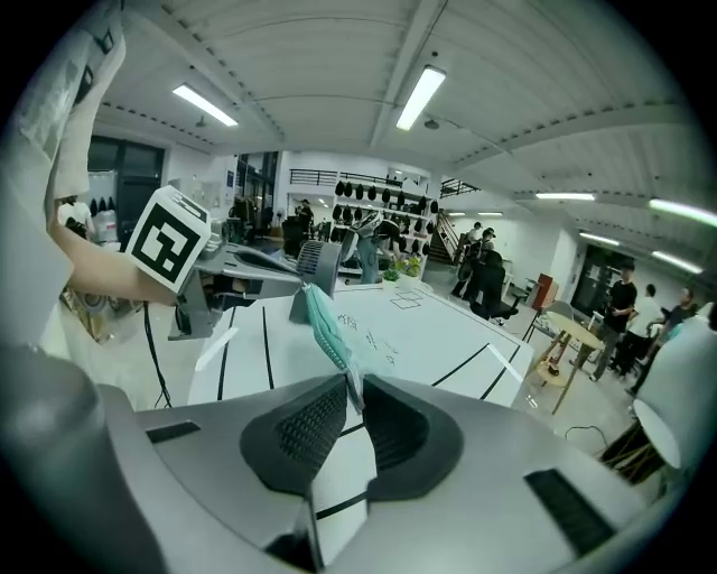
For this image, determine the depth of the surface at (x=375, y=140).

Around 2.402 m.

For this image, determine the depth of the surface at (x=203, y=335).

Around 0.163 m.

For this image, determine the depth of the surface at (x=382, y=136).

Around 2.499 m.

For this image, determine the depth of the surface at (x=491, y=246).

Around 2.506 m.

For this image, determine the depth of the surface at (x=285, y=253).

Around 3.482 m.

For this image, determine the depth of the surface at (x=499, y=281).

Around 1.485 m.

